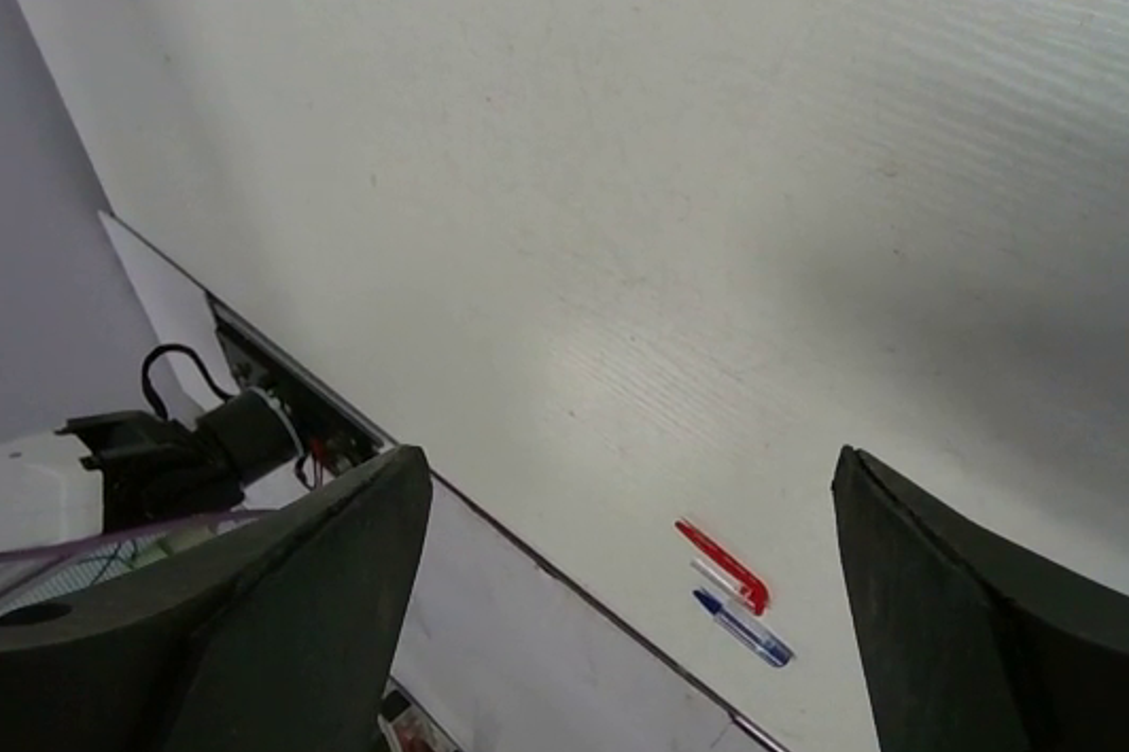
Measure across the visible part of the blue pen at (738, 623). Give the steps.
Actual size ≈ 5.0 cm
Opposite edges: (695, 588), (786, 661)
Apparent size = √((786 - 695)² + (661 - 588)²) = 117 px
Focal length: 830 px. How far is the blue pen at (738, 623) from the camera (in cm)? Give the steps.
Distance = focal length · actual size / apparent size = 830 · 5.0 / 117 = 35.5 cm
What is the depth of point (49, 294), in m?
0.752
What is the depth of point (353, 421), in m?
0.568
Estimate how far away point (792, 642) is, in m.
0.347
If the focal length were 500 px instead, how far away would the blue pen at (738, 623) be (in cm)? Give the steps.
Distance = focal length · actual size / apparent size = 500 · 5.0 / 117 = 21.4 cm
